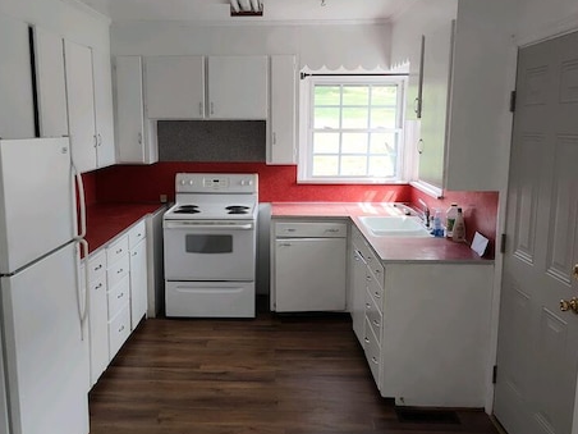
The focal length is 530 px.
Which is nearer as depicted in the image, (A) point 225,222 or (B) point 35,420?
(B) point 35,420

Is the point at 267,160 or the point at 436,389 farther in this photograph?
the point at 267,160

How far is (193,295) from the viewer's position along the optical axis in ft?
14.4

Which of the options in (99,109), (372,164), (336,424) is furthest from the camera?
(372,164)

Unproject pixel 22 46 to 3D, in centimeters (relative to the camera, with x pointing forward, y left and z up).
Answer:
(274, 143, 91)

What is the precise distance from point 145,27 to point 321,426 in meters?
3.37

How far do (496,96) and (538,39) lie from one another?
1.27 feet

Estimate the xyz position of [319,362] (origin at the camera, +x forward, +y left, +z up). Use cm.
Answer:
(373, -21, -102)

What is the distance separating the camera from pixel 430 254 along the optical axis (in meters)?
3.14

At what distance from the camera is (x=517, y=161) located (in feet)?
9.07

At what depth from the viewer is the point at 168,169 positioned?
4872 mm

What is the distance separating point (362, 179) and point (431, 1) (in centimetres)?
188

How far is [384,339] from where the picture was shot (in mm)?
3122

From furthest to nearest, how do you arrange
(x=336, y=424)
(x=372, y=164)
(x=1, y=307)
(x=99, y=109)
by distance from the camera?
1. (x=372, y=164)
2. (x=99, y=109)
3. (x=336, y=424)
4. (x=1, y=307)

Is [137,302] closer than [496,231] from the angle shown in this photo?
No

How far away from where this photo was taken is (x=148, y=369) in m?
3.58

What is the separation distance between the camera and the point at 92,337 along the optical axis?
311cm

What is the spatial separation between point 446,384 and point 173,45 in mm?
3313

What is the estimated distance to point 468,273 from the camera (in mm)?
3036

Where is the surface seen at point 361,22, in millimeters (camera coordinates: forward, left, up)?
(4412, -599, 1623)

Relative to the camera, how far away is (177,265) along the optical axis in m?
4.35

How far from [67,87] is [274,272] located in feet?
6.99

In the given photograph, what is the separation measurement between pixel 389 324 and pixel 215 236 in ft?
5.82
